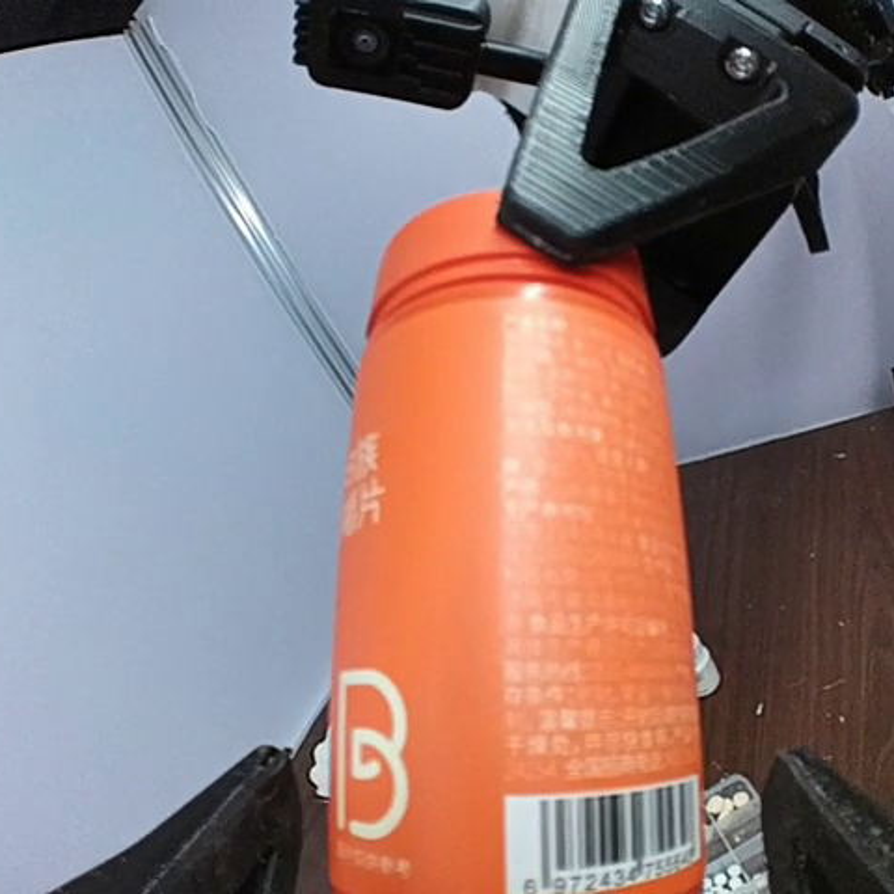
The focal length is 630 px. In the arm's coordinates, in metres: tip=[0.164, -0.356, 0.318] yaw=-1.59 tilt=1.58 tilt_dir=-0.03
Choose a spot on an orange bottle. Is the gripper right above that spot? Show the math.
Orange bottle: pixel (516, 727)
Where the gripper would land: (534, 790)
Gap right in the image ≈ 0.015 m, after correcting for the viewing angle (in raw pixels, the point is left of the landing spot)
Gap up in the image ≈ -0.018 m, after correcting for the viewing angle (in raw pixels, the point is above the landing spot)
Image right, in the arm's axes = (cos(yaw), sin(yaw)) = (cos(-1.59), sin(-1.59)) = (-0.019, -1.000)
Image up, in the arm's axes = (-sin(yaw), cos(yaw)) = (1.000, -0.019)
Move = gap right × image right + gap up × image up = 0.015 × (-0.019, -1.000) + (-0.018) × (1.000, -0.019) = (-0.018, -0.015) m
New position = tip + move = (0.164, -0.356) + (-0.018, -0.015) = (0.146, -0.371) m
Distance to move = √((-0.018)² + (-0.015)²) = 0.023 m
Lined up (within 0.02 m)? 0.023 ≥ 0.02, so no
